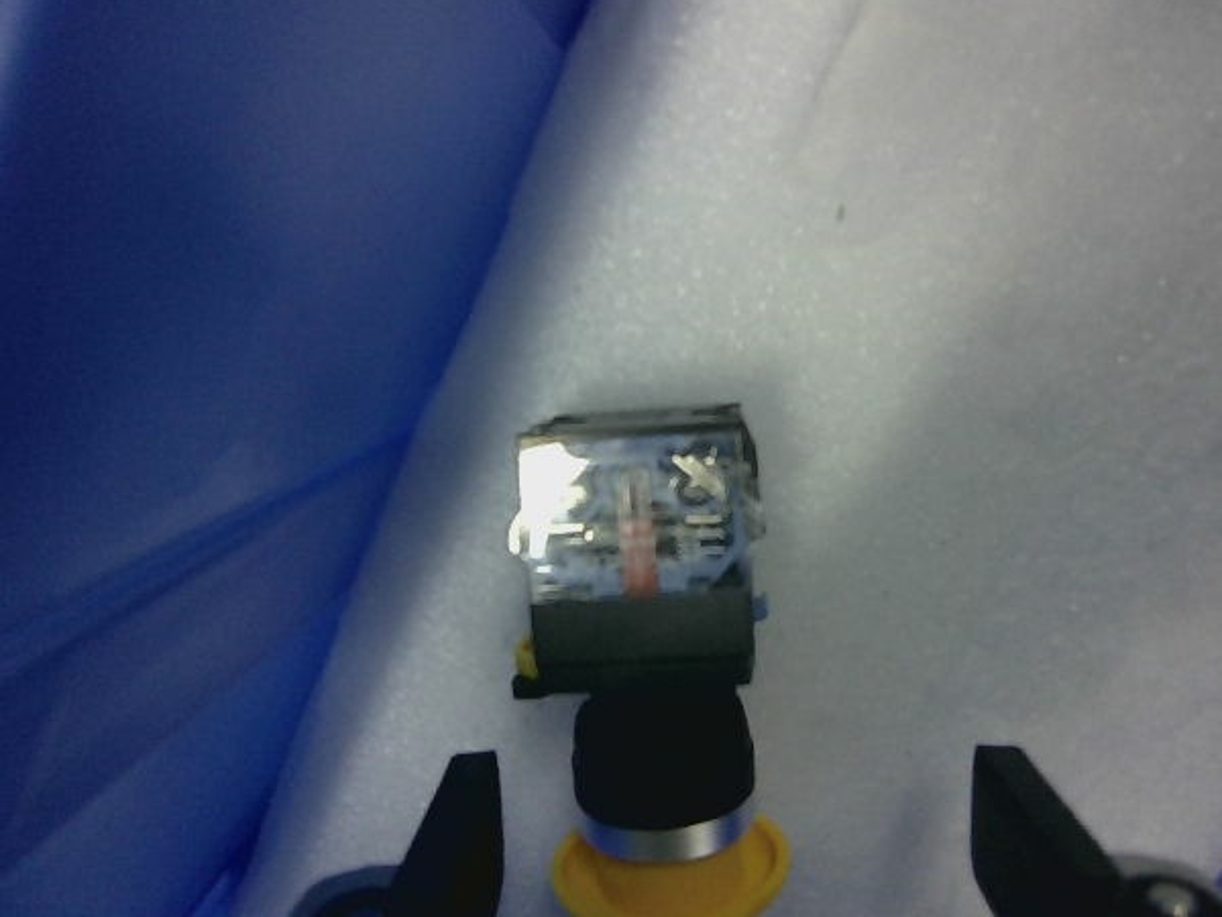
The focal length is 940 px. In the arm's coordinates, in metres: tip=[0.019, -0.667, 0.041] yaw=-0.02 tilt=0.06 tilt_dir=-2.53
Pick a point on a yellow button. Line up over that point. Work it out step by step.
Yellow button: at (677, 889)
Going straight down, the gripper lands at: (730, 786)
Gap right in the image ≈ -0.009 m
Gap up in the image ≈ -0.008 m
Image right, in the arm's axes = (cos(yaw), sin(yaw)) = (cos(-0.02), sin(-0.02)) = (1.000, -0.020)
Image up, in the arm's axes = (-sin(yaw), cos(yaw)) = (0.020, 1.000)
Move = gap right × image right + gap up × image up = -0.009 × (1.000, -0.020) + (-0.008) × (0.020, 1.000) = (-0.009, -0.008) m
Target = tip + move = (0.019, -0.667) + (-0.009, -0.008) = (0.010, -0.675) m
Distance to move = √((-0.009)² + (-0.008)²) = 0.012 m
Lined up already (within 0.02 m)? 0.012 < 0.02, so yes
